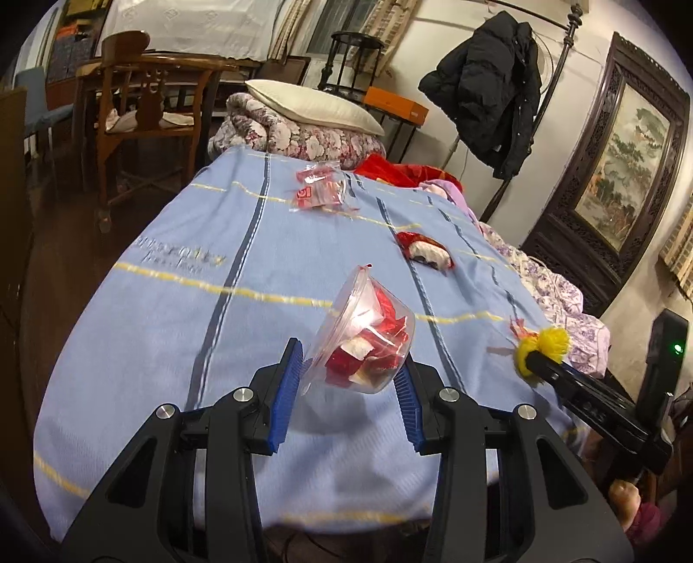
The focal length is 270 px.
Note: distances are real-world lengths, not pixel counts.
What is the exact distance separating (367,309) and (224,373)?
0.087 meters

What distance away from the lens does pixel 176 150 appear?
1.516 metres

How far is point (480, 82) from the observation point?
62.3 cm

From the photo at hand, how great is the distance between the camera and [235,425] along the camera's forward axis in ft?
0.197

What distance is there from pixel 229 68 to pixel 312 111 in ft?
1.283

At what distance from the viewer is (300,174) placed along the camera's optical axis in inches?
12.35

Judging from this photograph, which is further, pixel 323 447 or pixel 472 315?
pixel 472 315

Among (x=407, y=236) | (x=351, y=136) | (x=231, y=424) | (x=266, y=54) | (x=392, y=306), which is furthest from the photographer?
(x=266, y=54)

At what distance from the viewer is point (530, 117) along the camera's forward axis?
2.598ft

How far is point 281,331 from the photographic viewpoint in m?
0.162

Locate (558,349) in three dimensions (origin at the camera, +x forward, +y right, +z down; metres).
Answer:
(0.176, 0.188, 0.064)

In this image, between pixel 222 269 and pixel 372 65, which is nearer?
pixel 222 269

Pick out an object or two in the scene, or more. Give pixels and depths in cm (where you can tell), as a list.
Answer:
- black coat (490,91): 63.5 cm
- white pillow (312,106): 92.5 cm
- clear plastic cup (362,336)
- blue bedspread (173,312): 14.1 cm
- wooden chair (147,108): 57.0 cm
- pom-pom (546,344): 18.3 cm

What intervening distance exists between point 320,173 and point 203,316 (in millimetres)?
225

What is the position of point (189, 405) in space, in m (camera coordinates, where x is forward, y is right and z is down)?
(0.104, -0.079, 0.064)

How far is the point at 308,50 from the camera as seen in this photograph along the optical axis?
1.972 meters

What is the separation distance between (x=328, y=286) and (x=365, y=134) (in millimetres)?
1254

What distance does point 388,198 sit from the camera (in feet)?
1.400
